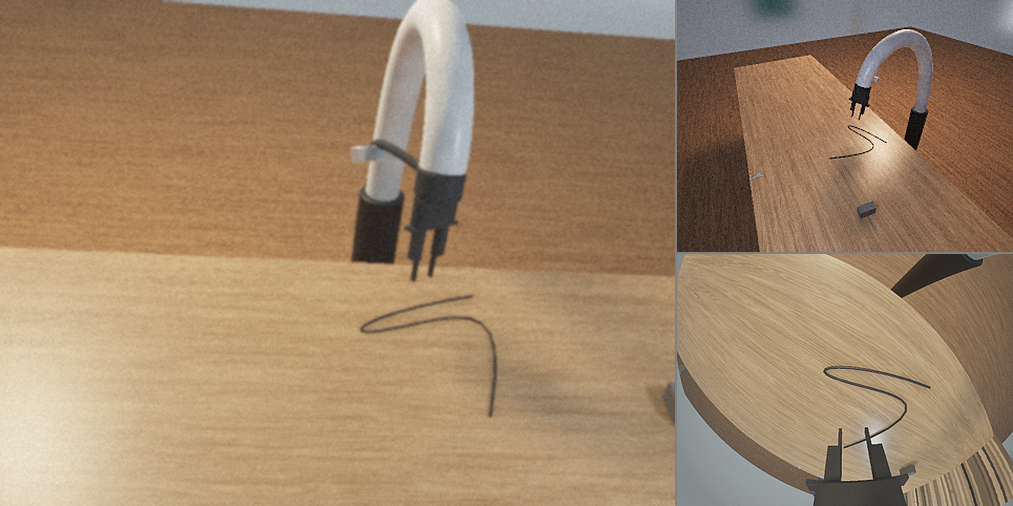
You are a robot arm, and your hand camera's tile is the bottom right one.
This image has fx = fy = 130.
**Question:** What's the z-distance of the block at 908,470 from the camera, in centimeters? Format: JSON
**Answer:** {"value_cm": 35.6}

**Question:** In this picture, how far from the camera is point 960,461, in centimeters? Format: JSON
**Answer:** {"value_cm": 36.2}

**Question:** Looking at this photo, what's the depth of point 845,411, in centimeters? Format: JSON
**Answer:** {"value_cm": 28.7}

